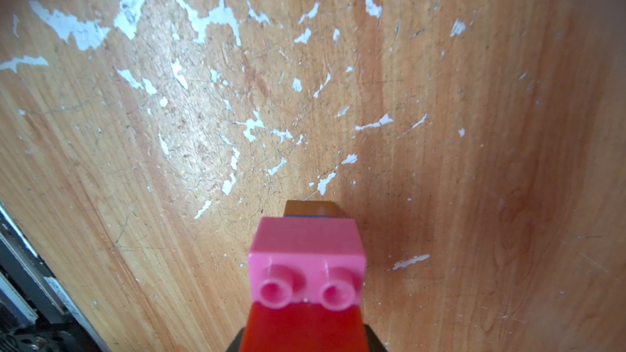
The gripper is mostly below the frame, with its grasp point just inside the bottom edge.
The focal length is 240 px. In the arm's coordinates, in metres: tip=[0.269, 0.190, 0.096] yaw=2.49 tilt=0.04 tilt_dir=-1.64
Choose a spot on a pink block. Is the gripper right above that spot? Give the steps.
Pink block: pixel (307, 260)
Spot straight below the gripper: (309, 227)
Offset right in the picture ≈ 0.000 m
Offset up in the picture ≈ 0.043 m, ignoring height (the point only appears below the landing spot because of the viewpoint)
Picture right, in the arm's axes = (cos(yaw), sin(yaw)) = (cos(2.49), sin(2.49)) = (-0.795, 0.606)
Picture up, in the arm's axes = (-sin(yaw), cos(yaw)) = (-0.606, -0.795)
Move = offset right × picture right + offset up × picture up = 0.000 × (-0.795, 0.606) + 0.043 × (-0.606, -0.795) = (-0.026, -0.034) m
New position = tip + move = (0.269, 0.190) + (-0.026, -0.034) = (0.243, 0.156) m
Distance to move = √((-0.026)² + (-0.034)²) = 0.043 m
Lined up (within 0.02 m)? 0.043 ≥ 0.02, so no
